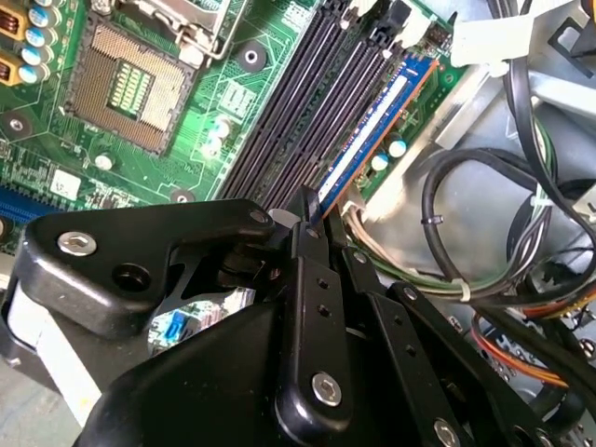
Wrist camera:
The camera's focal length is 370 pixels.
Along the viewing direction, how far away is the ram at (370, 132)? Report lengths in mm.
146 mm
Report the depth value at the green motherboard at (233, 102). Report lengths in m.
0.158 m
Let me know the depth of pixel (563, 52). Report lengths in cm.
15.6 cm
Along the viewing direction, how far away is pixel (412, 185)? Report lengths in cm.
19.7 cm
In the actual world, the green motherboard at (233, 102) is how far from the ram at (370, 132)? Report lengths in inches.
2.4 in
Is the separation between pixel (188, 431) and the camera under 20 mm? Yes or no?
no
